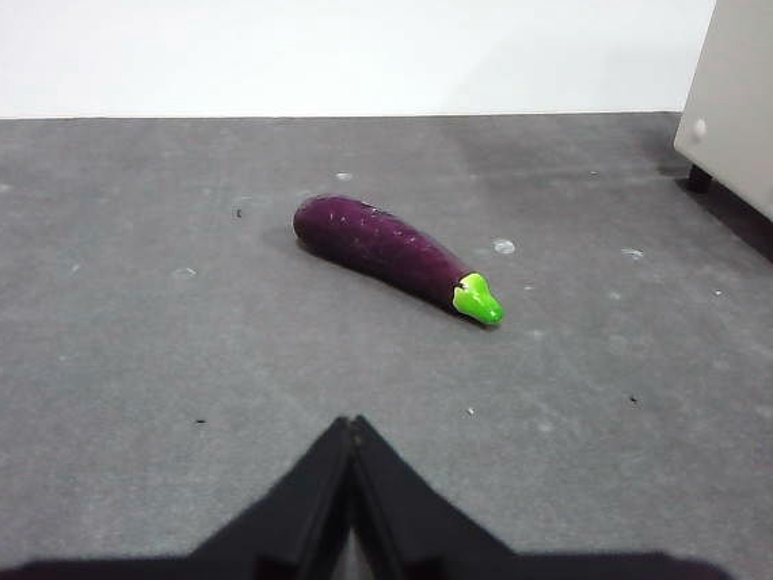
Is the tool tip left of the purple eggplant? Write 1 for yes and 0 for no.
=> 1
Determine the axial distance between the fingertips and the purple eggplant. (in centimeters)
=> 27.7 centimetres.
